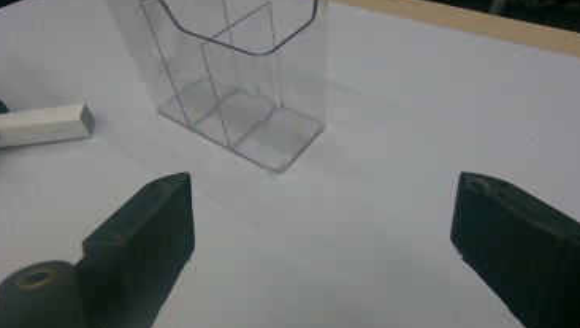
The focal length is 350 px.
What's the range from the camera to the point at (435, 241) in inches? about 7.3 in
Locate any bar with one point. (35, 125)
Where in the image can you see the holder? (233, 76)
